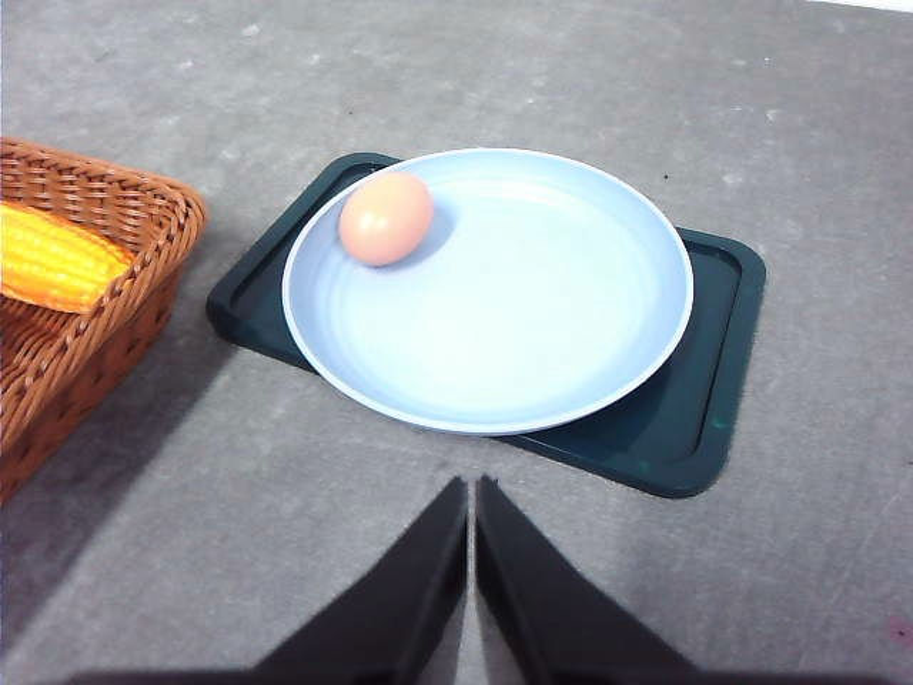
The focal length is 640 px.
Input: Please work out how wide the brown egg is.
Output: 4.4 cm.
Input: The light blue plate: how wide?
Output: 19.4 cm.
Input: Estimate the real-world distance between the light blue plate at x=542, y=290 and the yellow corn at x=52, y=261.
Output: 23.6 cm.
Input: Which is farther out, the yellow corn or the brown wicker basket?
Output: The yellow corn.
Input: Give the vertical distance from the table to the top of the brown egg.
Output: 4.7 cm.
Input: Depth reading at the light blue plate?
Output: 33.9 cm.
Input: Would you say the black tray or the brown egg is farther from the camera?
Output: The brown egg.
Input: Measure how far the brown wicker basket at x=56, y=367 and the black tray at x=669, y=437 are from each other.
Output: 25.0 cm.
